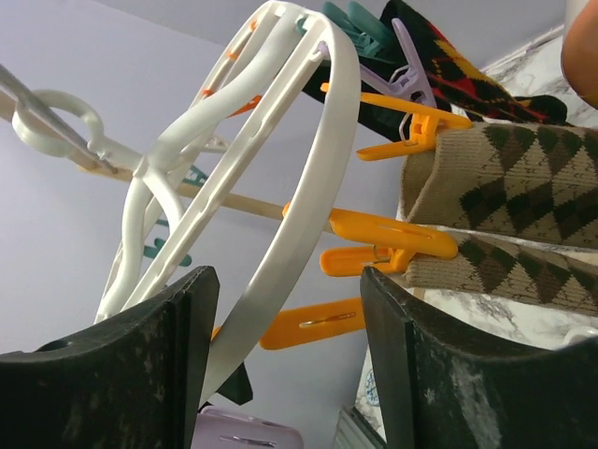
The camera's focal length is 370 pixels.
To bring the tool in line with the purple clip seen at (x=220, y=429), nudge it left.
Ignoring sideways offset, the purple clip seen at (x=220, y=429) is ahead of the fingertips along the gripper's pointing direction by 0.8 cm.
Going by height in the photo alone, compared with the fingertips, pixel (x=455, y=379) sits lower.
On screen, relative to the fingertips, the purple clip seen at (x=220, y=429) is lower.
